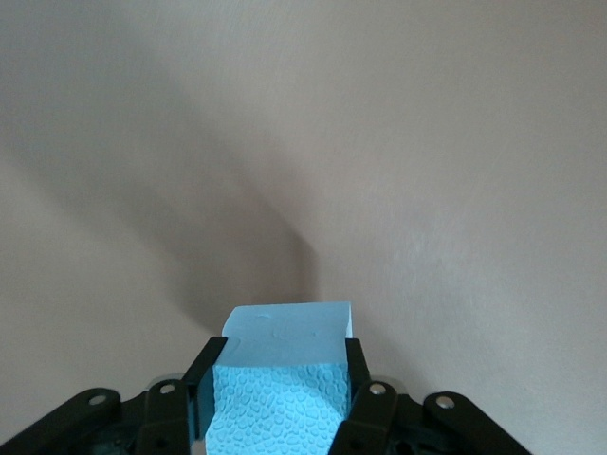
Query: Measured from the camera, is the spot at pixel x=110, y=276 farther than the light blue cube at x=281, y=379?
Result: yes
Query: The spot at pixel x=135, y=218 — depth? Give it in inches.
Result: The spot at pixel x=135, y=218 sits about 8.3 inches away.
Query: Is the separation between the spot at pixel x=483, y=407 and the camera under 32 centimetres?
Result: yes
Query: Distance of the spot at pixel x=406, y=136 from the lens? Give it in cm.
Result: 20.2 centimetres.
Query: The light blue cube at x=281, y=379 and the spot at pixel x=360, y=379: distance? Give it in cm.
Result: Estimated: 3.0 centimetres.
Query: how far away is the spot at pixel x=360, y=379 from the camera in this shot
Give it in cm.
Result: The spot at pixel x=360, y=379 sits about 12.5 centimetres away.
